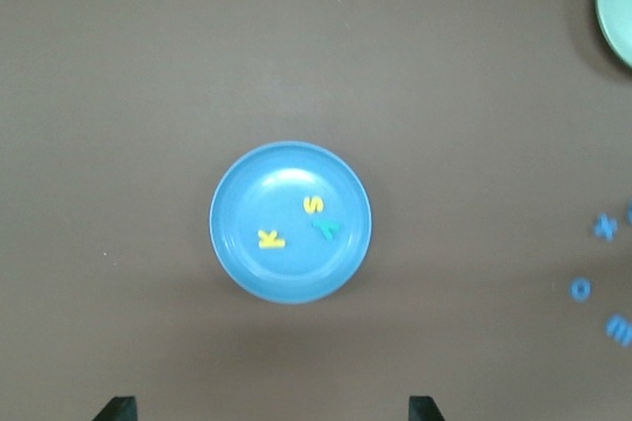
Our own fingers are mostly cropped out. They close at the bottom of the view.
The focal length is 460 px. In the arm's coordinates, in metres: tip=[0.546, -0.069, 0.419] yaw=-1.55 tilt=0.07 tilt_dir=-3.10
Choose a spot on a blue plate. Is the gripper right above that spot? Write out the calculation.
Blue plate: at (291, 210)
Going straight down, the gripper lands at: (295, 228)
Gap right in the image ≈ -0.005 m
Gap up in the image ≈ 0.022 m
Image right, in the arm's axes = (cos(yaw), sin(yaw)) = (cos(-1.55), sin(-1.55)) = (0.021, -1.000)
Image up, in the arm's axes = (-sin(yaw), cos(yaw)) = (1.000, 0.021)
Move = gap right × image right + gap up × image up = -0.005 × (0.021, -1.000) + 0.022 × (1.000, 0.021) = (0.022, 0.005) m
New position = tip + move = (0.546, -0.069) + (0.022, 0.005) = (0.568, -0.064) m
Distance to move = √(0.022² + 0.005²) = 0.023 m
Lined up (within 0.02 m)? 0.023 ≥ 0.02, so no
